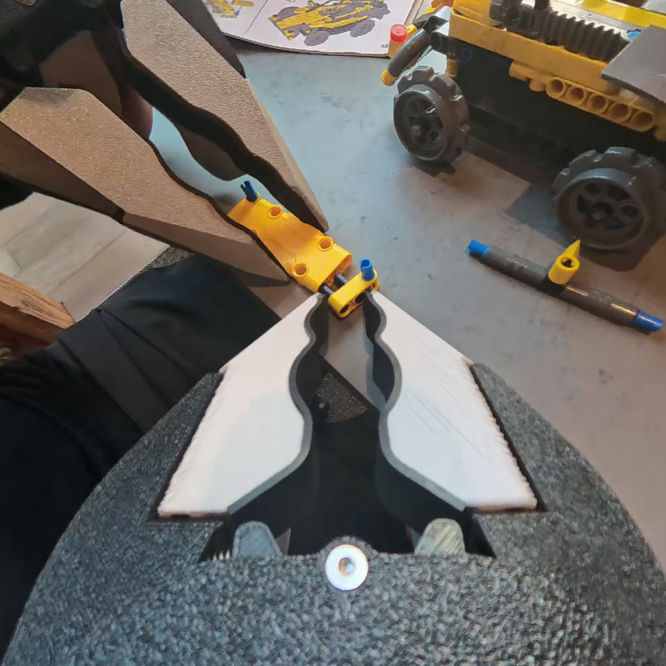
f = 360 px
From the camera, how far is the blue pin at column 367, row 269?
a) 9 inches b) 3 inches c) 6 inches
c) 6 inches

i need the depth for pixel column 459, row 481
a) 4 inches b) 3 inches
b) 3 inches

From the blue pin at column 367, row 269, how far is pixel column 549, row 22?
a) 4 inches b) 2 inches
a) 4 inches

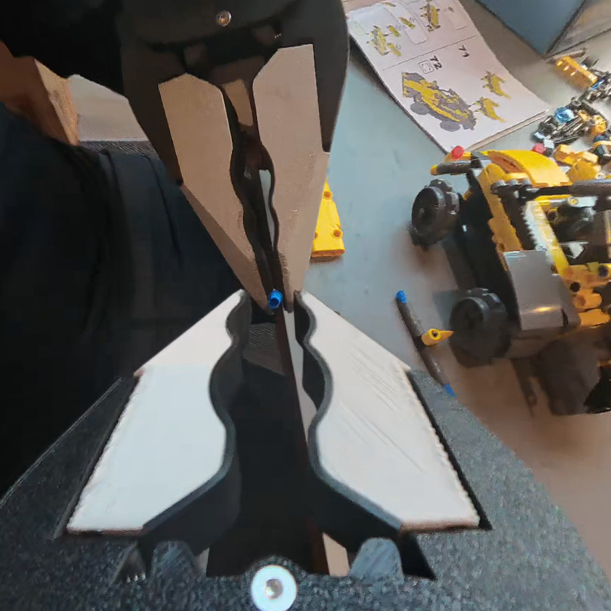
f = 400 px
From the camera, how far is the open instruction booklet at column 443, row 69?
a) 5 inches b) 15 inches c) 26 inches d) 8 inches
b) 15 inches

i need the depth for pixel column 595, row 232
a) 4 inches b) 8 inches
b) 8 inches

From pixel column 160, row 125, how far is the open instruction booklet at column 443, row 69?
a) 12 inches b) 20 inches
a) 12 inches

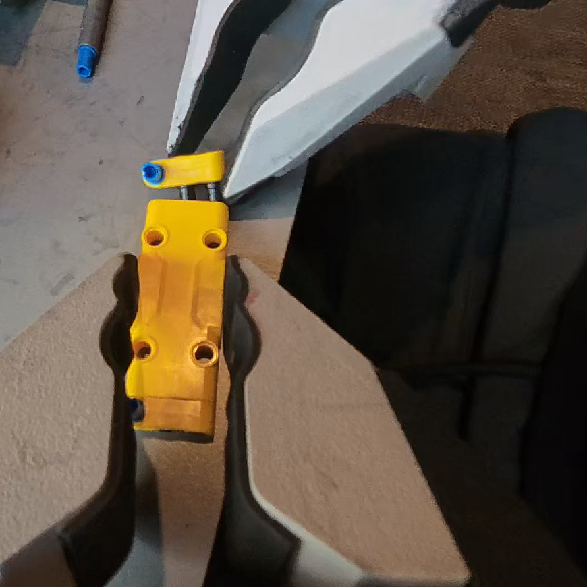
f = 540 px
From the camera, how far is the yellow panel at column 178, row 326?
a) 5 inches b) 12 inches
a) 5 inches

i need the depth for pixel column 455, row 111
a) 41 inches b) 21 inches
a) 41 inches

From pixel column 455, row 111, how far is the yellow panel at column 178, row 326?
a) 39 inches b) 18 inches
a) 39 inches

